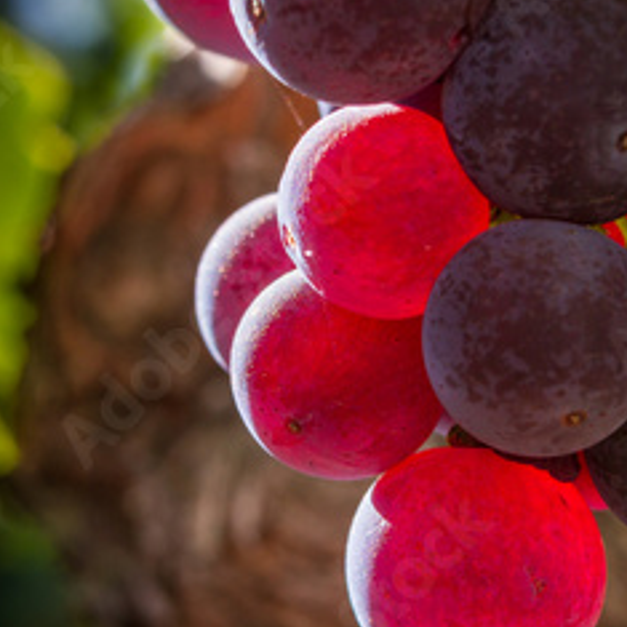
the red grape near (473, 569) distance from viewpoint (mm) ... 134
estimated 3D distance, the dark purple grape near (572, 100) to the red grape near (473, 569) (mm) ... 34
